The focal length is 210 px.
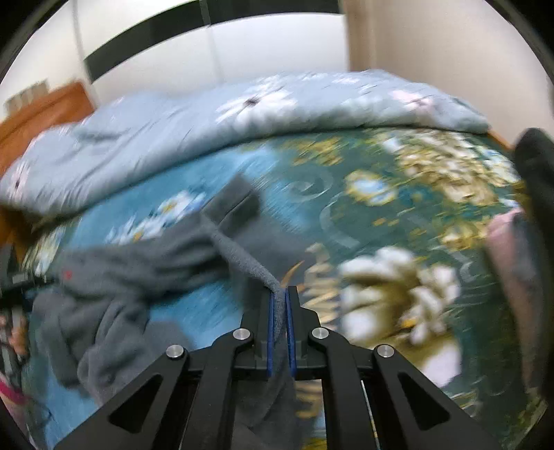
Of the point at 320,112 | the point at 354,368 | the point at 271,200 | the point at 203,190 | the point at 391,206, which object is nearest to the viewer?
the point at 354,368

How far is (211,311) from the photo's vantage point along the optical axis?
8.16 inches

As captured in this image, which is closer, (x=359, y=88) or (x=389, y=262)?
(x=389, y=262)

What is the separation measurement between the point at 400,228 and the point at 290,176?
0.192m

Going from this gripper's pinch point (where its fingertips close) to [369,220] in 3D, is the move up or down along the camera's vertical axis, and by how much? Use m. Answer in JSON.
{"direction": "up", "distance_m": 0.058}

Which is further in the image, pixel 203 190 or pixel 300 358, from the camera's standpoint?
pixel 203 190

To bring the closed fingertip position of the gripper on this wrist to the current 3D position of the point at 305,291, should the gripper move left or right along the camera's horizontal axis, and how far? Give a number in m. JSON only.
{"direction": "right", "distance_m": 0.027}

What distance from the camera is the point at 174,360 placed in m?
0.060

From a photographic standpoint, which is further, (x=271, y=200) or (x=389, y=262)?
(x=271, y=200)

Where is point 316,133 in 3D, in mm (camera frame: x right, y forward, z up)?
(92, 441, 241)

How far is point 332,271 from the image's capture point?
0.213 metres

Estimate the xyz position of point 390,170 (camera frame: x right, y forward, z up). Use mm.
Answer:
(194, 312, 114)

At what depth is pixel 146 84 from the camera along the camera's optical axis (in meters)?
1.051

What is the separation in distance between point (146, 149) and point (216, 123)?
7.91 inches

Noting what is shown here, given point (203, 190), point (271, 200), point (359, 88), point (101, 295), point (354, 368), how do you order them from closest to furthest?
point (354, 368), point (101, 295), point (271, 200), point (203, 190), point (359, 88)

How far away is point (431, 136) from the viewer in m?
0.398

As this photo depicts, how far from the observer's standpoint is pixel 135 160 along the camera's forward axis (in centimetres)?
42.2

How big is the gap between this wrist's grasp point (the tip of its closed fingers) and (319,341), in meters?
0.060

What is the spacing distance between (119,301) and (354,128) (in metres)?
0.556

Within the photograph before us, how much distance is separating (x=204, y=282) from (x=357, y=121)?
0.465m

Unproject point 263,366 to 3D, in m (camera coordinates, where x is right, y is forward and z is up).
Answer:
(-0.004, 0.065, -0.045)

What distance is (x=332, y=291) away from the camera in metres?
0.195

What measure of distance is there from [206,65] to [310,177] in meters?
1.498

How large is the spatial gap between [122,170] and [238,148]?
31.0cm

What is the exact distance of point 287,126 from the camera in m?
0.428

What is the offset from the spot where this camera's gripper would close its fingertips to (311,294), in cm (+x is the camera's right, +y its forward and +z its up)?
(3.2, 6.4, -1.7)

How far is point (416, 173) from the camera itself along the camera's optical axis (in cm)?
30.1
